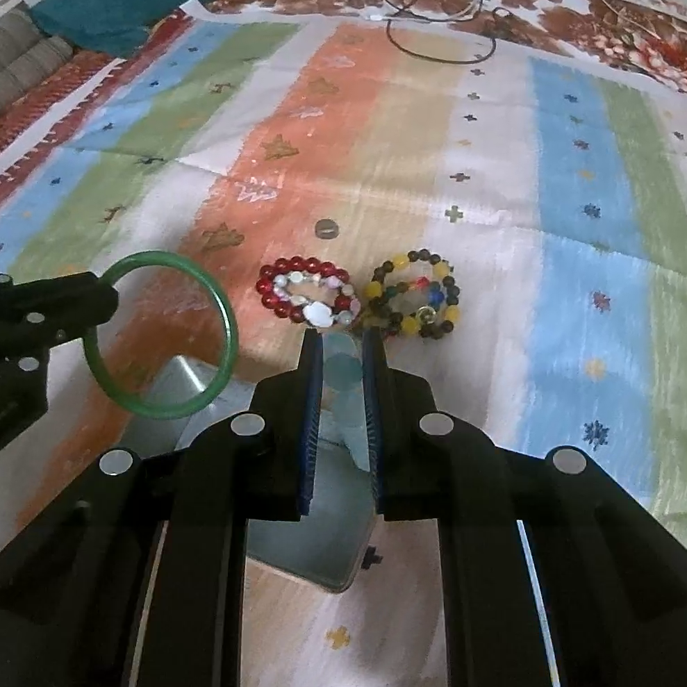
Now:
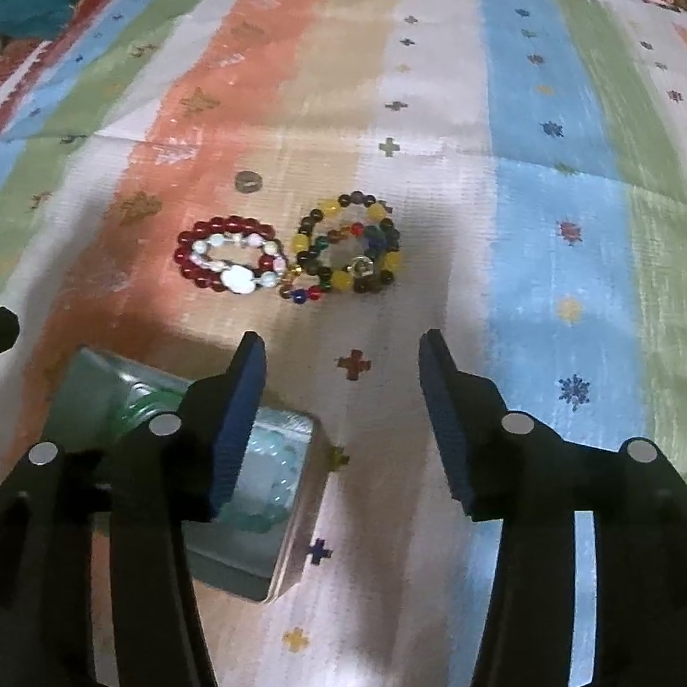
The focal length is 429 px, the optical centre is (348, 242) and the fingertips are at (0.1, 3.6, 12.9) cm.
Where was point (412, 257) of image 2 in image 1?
[468, 312]
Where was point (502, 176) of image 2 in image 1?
[548, 249]
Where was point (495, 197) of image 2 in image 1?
[541, 267]
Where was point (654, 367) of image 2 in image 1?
[662, 421]
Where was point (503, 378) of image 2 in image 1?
[538, 420]
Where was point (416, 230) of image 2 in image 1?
[473, 289]
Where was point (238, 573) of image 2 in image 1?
[290, 573]
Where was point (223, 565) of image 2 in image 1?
[276, 565]
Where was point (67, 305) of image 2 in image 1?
[143, 317]
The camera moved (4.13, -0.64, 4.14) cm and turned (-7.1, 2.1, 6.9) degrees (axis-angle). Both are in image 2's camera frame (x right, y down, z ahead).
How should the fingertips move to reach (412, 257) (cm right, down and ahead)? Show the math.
Match in image 1: (468, 312)
Lens distortion: too large to triangulate
Depth by eye ≈ 28.2 cm
Right of the camera = (x - centre x) * depth / focal length = (412 - 348) * 28.2 / 429 = 4.2 cm
Down from the camera = (y - centre y) * depth / focal length = (257 - 242) * 28.2 / 429 = 1.0 cm
From the fingertips = (right, down, depth) - fingertips = (4.2, 1.0, 28.2) - (0.1, 3.6, 12.9) = (4.1, -2.6, 15.3) cm
Between the fingers? no
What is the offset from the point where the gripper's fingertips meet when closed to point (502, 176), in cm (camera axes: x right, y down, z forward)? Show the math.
Match in image 1: (548, 249)
Lens distortion: too large to triangulate
Depth by eye ≈ 30.2 cm
Right of the camera ≈ 11.4 cm
Down from the camera ≈ -4.9 cm
From the fingertips = (right, down, depth) - fingertips = (11.4, -4.9, 30.2) - (0.1, 3.6, 12.9) = (11.3, -8.5, 17.3) cm
Between the fingers? no
